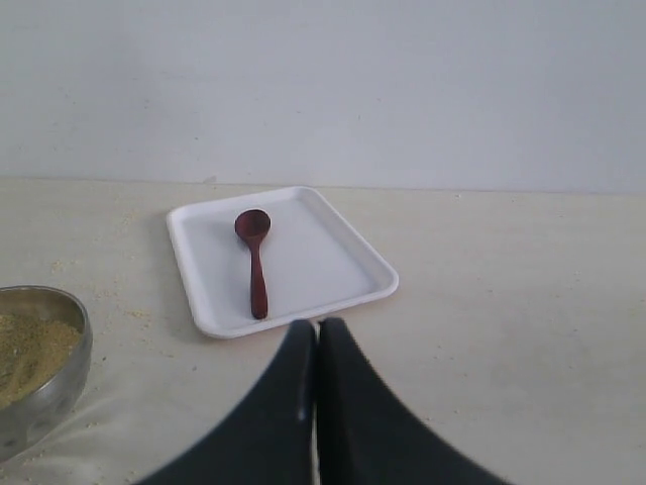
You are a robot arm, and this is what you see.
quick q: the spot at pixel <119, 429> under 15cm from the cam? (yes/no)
No.

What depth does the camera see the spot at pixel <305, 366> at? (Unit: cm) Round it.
9

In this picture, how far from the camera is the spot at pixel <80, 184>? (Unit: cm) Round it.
71

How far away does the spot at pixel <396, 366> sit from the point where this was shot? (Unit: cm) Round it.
40

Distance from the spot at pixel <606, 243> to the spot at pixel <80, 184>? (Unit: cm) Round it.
68

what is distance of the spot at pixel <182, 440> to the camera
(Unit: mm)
339

